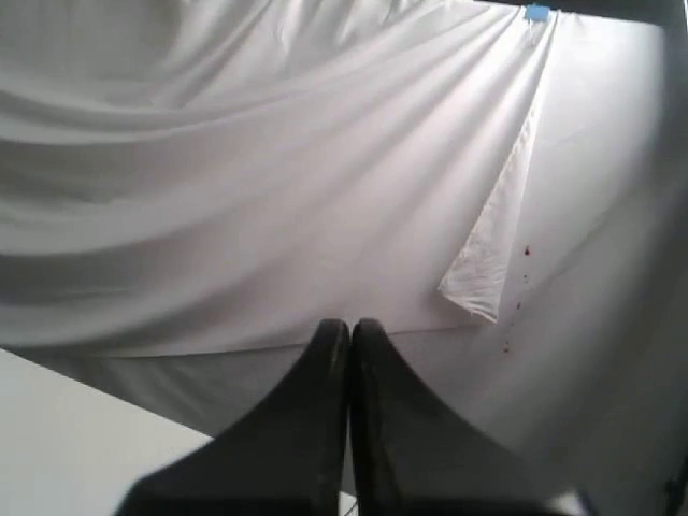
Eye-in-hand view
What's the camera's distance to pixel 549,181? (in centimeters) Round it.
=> Approximately 119 centimeters.
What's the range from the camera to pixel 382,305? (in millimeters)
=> Close to 1332 millimeters.
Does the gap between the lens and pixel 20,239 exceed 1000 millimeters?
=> Yes
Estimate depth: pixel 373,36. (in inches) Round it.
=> Roughly 49 inches.
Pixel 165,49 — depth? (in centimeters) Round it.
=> Roughly 138 centimeters from the viewpoint.
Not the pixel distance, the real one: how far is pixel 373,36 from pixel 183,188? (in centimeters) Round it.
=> The distance is about 62 centimeters.
